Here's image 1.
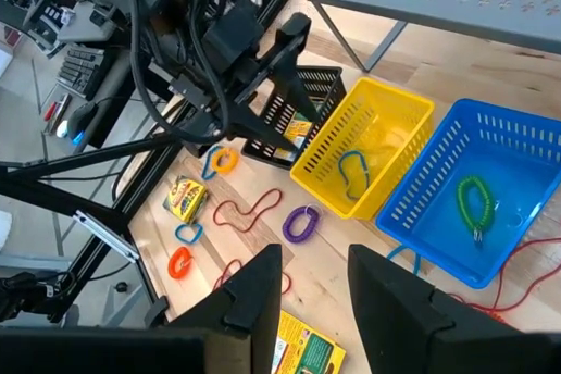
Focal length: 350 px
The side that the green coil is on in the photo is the right.
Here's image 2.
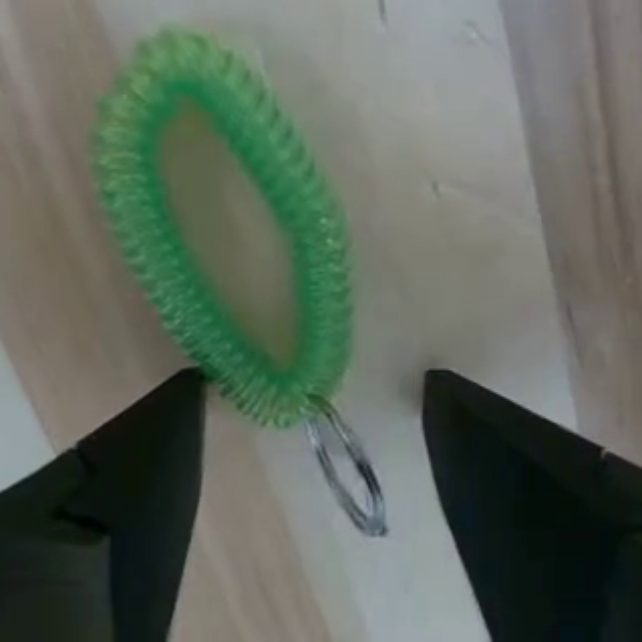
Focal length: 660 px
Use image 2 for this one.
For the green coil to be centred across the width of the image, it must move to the right.
